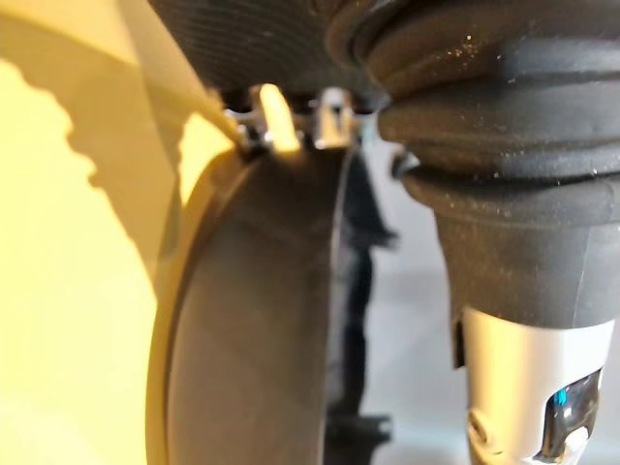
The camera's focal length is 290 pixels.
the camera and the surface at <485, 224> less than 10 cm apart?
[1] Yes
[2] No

1

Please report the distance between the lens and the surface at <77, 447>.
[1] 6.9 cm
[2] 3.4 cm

1

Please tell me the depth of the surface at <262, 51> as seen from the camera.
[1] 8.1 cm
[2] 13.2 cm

1

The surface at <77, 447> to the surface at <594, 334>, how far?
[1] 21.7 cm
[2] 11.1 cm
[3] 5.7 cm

2

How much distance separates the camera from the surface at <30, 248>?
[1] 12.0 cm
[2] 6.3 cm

2

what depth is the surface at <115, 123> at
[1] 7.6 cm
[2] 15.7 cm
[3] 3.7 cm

1

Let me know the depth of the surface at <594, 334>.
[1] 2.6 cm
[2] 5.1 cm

2

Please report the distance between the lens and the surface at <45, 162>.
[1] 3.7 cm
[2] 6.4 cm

2

